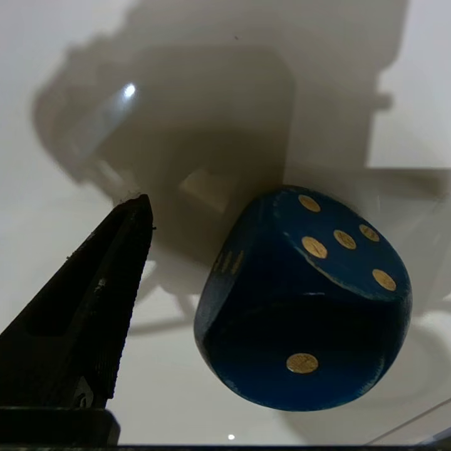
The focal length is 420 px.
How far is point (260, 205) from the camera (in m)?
0.13
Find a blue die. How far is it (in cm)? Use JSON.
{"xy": [304, 309], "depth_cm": 10.1}
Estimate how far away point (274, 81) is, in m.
0.12
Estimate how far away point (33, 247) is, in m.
0.16
